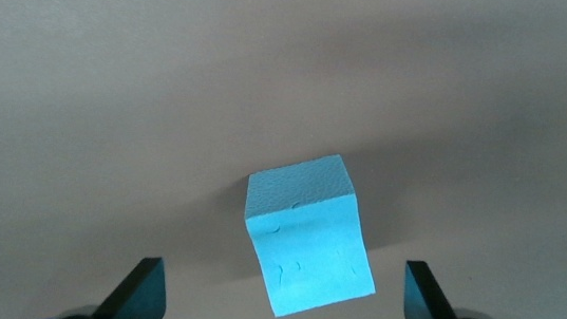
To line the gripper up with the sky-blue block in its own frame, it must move 0.007 m up.
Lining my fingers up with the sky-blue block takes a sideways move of 0.005 m to the right.
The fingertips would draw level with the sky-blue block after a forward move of 0.046 m.
